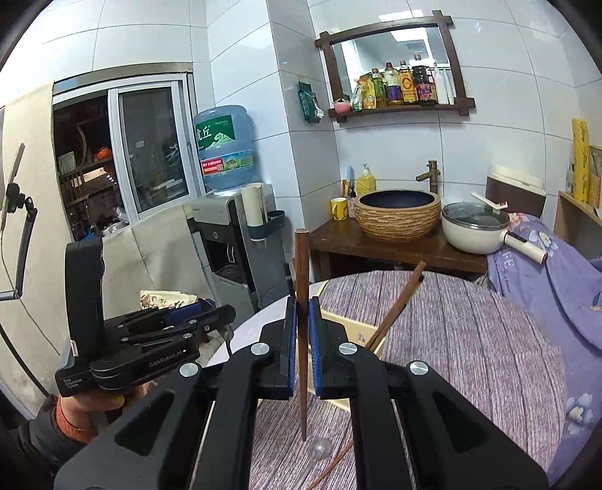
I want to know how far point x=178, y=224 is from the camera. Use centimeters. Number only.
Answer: 107.2
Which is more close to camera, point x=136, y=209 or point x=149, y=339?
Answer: point x=149, y=339
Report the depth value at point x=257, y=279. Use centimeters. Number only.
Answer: 110.6
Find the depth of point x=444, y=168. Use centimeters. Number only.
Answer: 94.1
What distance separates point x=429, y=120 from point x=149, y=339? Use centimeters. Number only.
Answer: 124.8
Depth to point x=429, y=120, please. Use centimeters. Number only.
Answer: 88.2
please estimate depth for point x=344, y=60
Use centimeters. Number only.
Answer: 99.3
